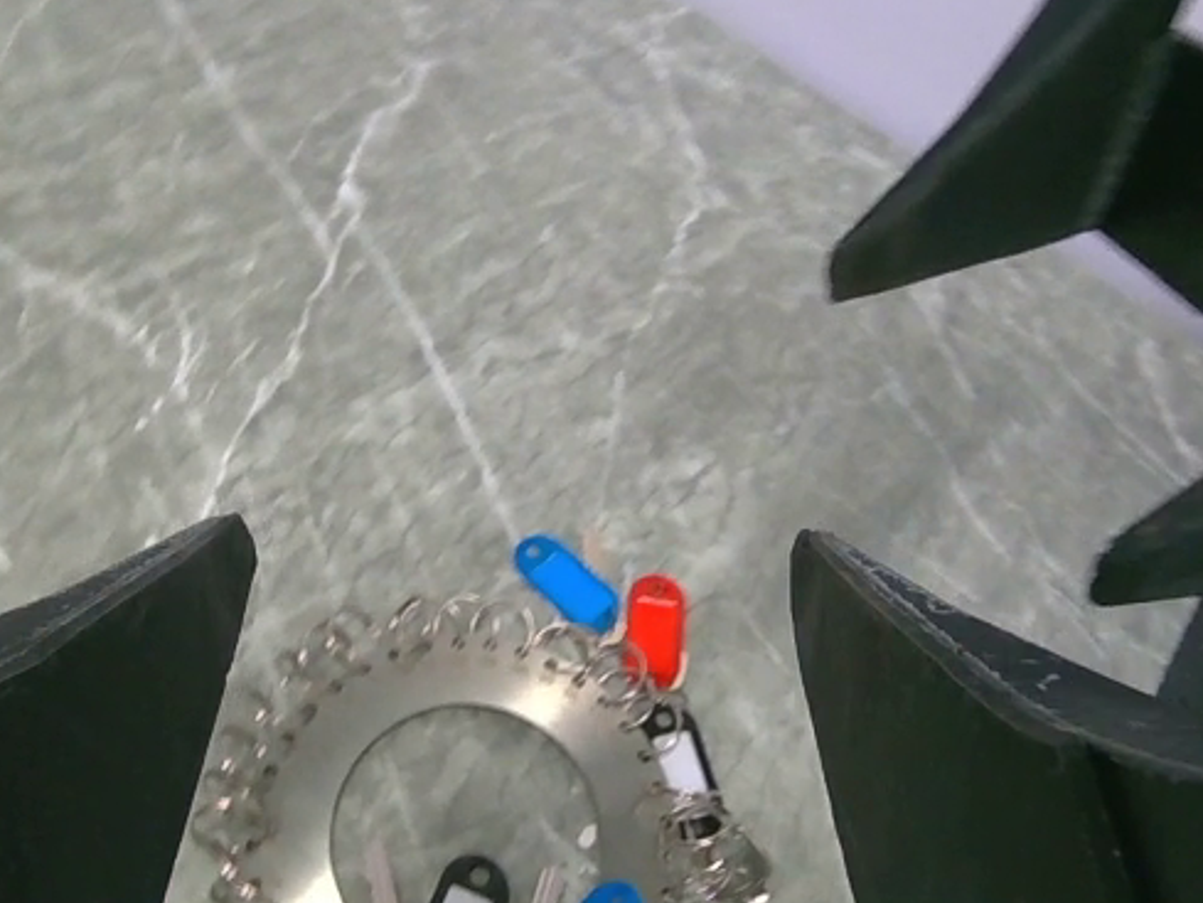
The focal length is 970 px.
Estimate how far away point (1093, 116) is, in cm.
21.1
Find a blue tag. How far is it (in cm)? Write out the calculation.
Pixel: (544, 562)
Endpoints: (521, 541), (613, 626)
Apparent size = √((613 − 521)² + (626 − 541)²) = 125 px
Actual size ≈ 4.9 cm
Depth = focal length × actual size / apparent size = 970 × 4.9 / 125 = 38.0 cm
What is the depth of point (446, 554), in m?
0.37
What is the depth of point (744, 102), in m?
0.65
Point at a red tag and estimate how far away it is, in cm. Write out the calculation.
Pixel: (653, 616)
Endpoints: (656, 574), (656, 685)
Apparent size = 685 − 574 = 111 px
Actual size ≈ 4.4 cm
Depth = focal length × actual size / apparent size = 970 × 4.4 / 111 = 38.5 cm
